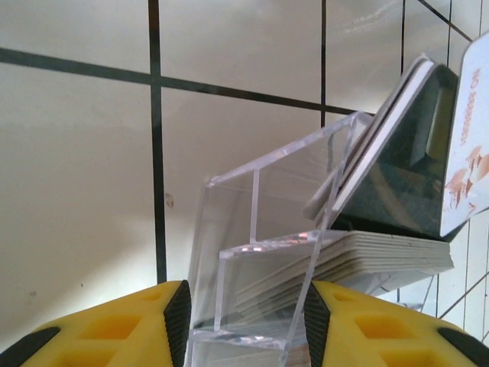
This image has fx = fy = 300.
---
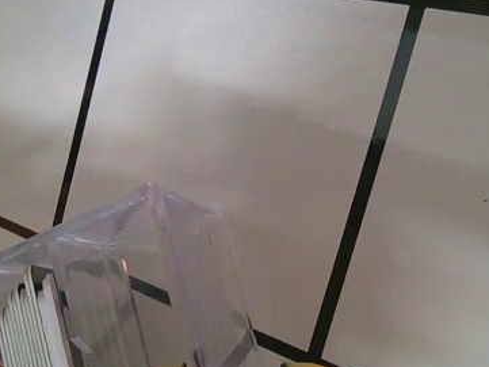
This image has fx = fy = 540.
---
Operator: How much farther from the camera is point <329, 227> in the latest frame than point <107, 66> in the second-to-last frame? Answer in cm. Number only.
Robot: 4.8
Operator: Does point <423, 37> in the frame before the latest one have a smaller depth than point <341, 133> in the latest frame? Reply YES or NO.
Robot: NO
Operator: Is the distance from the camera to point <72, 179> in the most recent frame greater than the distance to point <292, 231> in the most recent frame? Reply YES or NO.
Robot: YES
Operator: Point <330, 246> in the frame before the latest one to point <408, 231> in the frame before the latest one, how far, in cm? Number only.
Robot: 4.2
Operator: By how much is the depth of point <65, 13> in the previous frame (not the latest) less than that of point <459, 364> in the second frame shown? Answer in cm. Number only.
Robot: 4.1
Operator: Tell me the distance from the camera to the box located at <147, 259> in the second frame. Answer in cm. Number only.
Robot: 16.2
